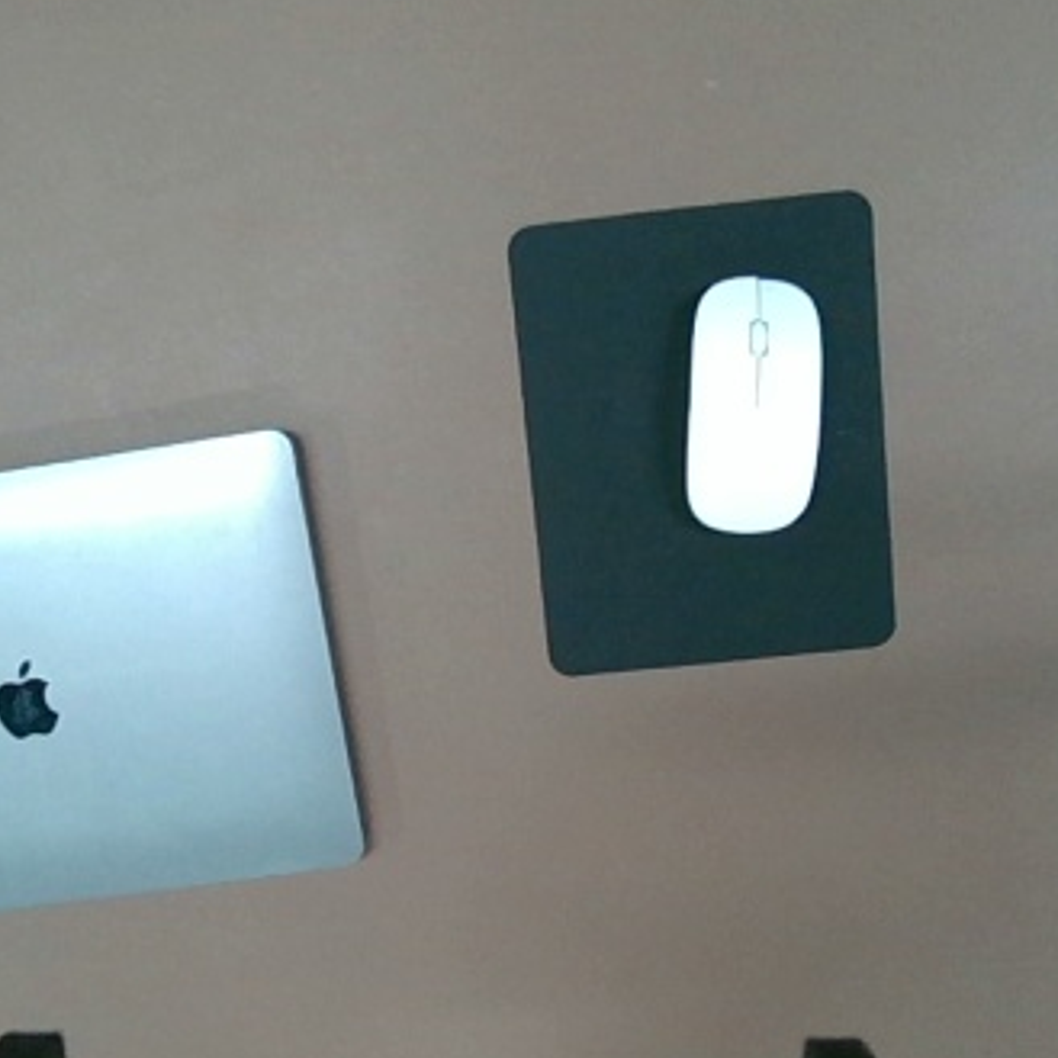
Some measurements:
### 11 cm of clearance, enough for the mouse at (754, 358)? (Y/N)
Y

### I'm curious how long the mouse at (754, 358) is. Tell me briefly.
Somewhere around 11 cm.

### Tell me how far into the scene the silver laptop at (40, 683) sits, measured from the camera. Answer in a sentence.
Its depth is about 60 cm.

